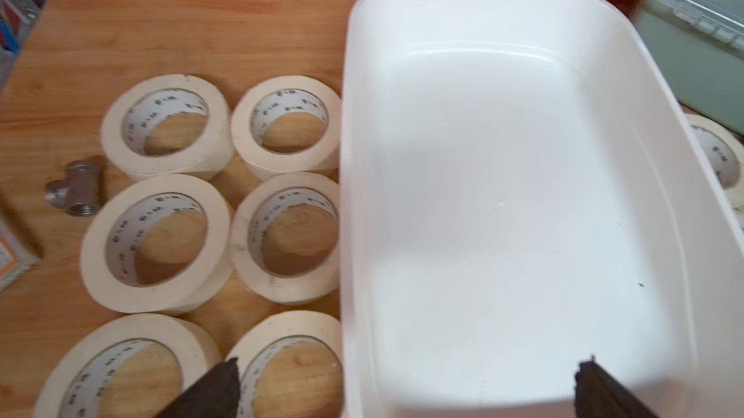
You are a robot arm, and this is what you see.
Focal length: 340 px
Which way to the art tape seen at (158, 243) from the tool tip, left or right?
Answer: Left.
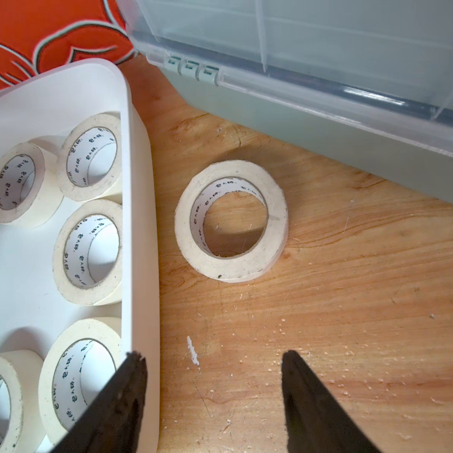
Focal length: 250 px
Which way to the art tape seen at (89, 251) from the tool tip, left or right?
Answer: Left.
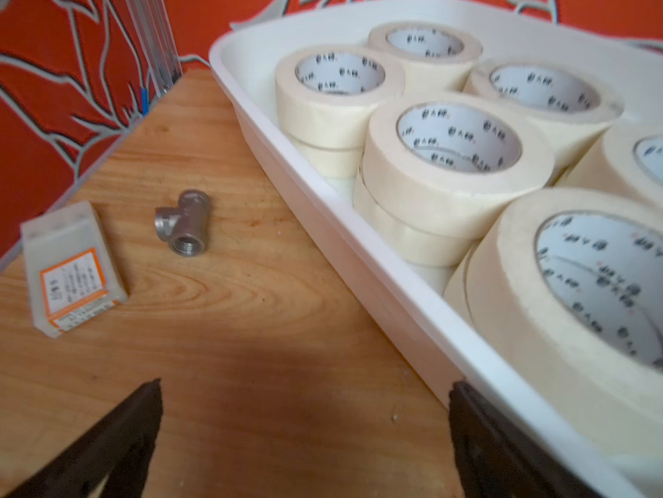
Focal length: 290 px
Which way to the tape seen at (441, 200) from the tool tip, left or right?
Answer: Right.
